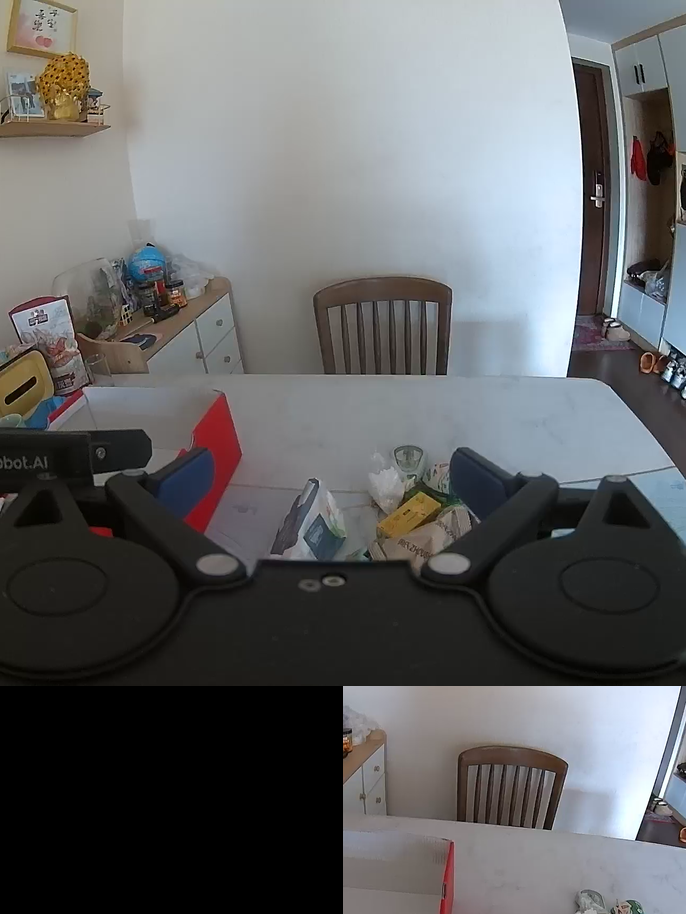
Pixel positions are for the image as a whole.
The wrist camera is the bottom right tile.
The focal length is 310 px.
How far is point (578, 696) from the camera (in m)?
1.192
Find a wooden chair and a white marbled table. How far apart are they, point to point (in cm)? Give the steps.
Wooden chair: at (511, 788), depth ≈ 131.7 cm
White marbled table: at (527, 858), depth ≈ 62.6 cm
Offset across the image ≈ 27.6 cm
Depth offset = 131.7 - 62.6 = 69.1 cm
Total distance = sqrt(offset across the image^2 + depth offset^2) = sqrt(27.6^2 + 69.1^2) = 74.4 cm
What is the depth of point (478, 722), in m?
1.197
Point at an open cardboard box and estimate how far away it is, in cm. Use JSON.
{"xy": [444, 899], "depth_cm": 35.0}
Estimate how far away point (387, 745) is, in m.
1.179
